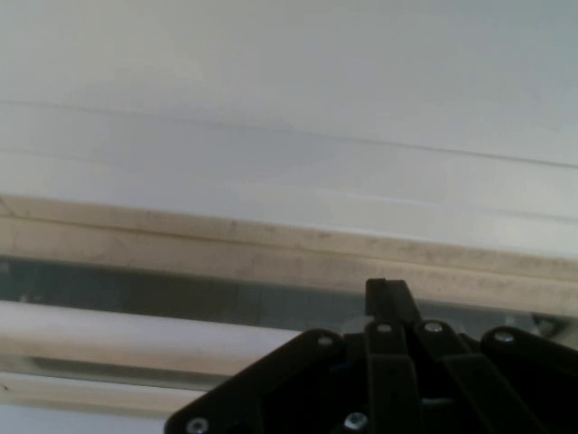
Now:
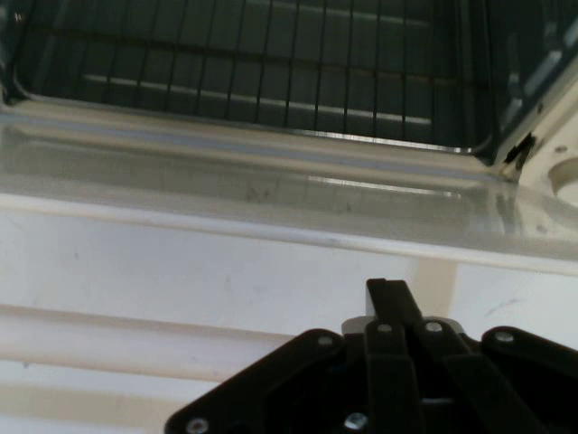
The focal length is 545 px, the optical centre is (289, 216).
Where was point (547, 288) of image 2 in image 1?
out of view
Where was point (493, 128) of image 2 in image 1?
hidden
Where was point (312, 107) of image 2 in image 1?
hidden
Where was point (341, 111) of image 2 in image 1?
hidden
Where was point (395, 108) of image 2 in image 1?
hidden
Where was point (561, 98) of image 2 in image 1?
hidden
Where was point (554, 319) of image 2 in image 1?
out of view
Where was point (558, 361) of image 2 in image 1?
on the gripper
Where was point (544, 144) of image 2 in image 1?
hidden
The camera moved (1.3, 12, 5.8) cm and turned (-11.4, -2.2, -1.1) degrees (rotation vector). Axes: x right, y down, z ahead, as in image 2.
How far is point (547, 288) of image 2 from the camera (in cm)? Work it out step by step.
Same point in image 1: out of view, so can't triangulate
Estimated depth: about 44.2 cm
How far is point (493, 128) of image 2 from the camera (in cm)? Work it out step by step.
Same point in image 1: hidden, so can't triangulate
Estimated depth: about 41.9 cm
